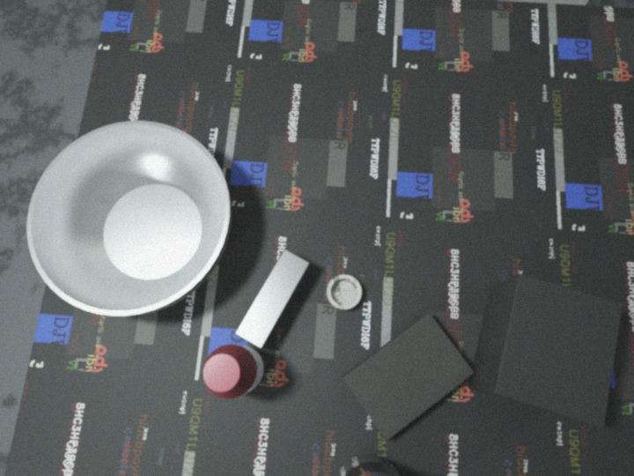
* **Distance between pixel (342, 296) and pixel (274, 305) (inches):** 3.0
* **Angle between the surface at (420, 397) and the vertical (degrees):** 90
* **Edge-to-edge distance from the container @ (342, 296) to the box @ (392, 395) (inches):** 2.0
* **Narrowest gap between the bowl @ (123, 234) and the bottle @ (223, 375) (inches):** 2.3
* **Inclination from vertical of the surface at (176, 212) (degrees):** 90
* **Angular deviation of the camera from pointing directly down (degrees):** 14
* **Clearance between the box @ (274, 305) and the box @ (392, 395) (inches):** 3.3
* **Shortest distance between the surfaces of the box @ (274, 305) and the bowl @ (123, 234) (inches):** 2.0
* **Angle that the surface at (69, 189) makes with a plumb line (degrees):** 27
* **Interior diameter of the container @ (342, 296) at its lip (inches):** 1.1
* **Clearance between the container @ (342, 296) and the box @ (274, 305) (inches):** 1.0
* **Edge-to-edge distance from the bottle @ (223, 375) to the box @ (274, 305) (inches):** 0.2
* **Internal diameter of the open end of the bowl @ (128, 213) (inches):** 7.4
